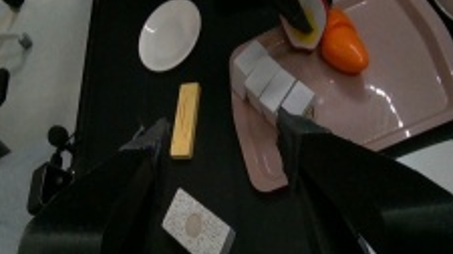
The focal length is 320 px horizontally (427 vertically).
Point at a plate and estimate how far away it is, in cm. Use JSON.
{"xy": [393, 87], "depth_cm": 34.4}
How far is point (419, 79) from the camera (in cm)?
33.7
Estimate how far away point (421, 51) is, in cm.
34.8
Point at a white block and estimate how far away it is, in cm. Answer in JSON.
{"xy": [200, 228], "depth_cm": 34.7}
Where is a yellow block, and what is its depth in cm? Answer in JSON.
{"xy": [184, 117], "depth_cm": 43.1}
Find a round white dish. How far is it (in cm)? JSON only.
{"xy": [166, 35], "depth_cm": 52.1}
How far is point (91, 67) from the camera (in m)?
0.565
